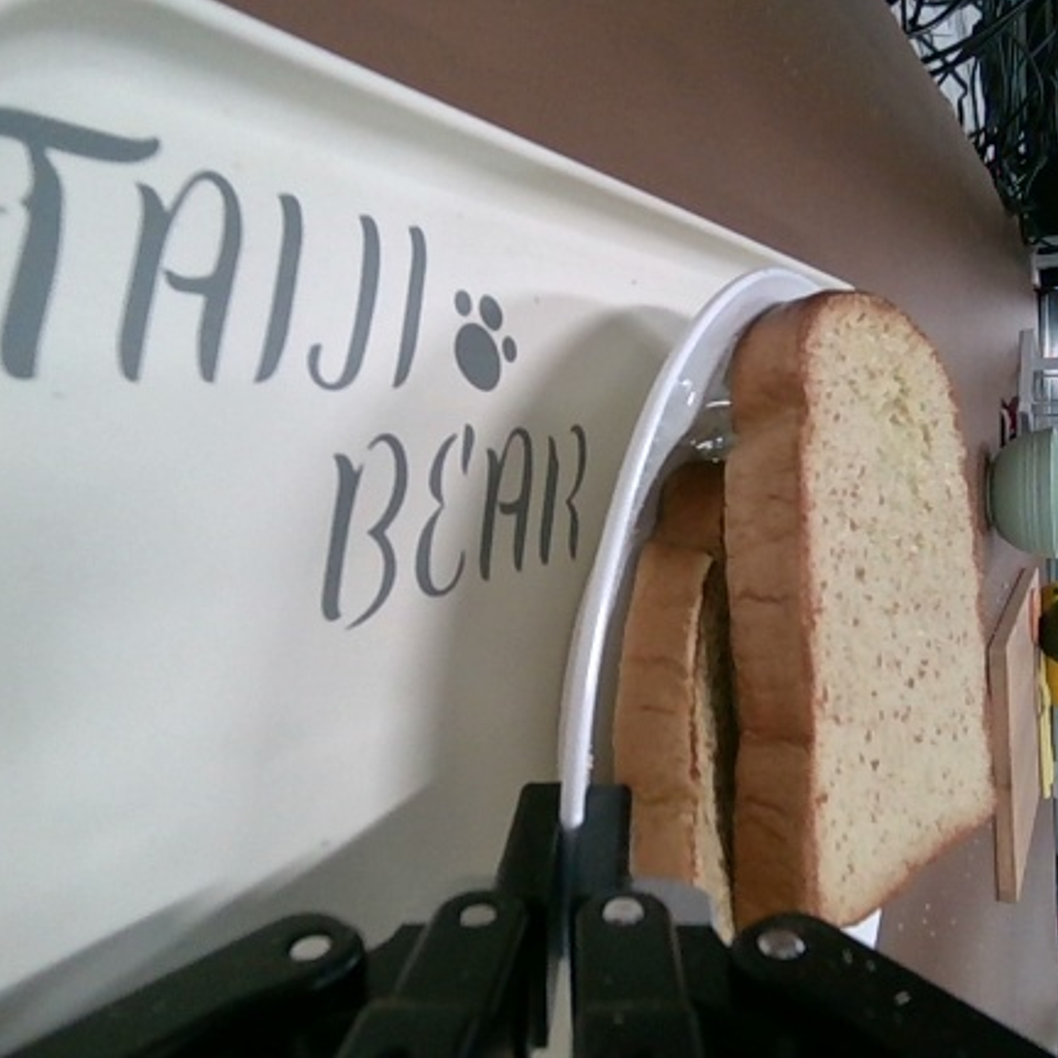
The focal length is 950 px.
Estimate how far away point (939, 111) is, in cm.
70.0
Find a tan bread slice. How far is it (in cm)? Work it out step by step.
Location: (860, 777)
Edge pixels: (850, 292), (866, 913)
Size in the image = √((866 − 850)² + (913 − 292)²) = 621 px
Actual size ≈ 13.6 cm
Distance = focal length × actual size / size in the image = 950 × 13.6 / 621 = 20.8 cm
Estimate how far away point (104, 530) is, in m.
0.120
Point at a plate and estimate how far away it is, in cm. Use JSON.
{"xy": [686, 390], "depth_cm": 20.4}
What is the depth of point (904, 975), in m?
0.104
